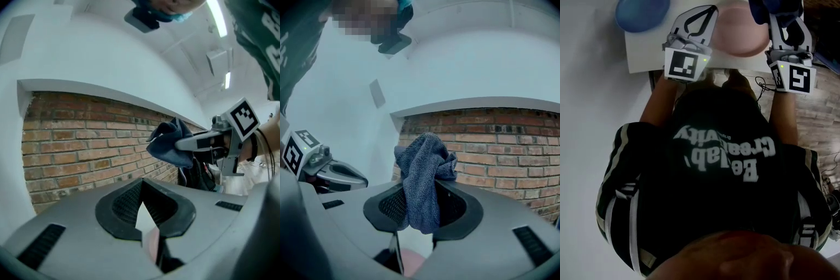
which nearer the cloth located at (171, 144) vs the surface at (179, 106):
the cloth located at (171, 144)
range to the surface at (185, 84):
78.1 in
measured depth of the surface at (186, 69):
74.5 in
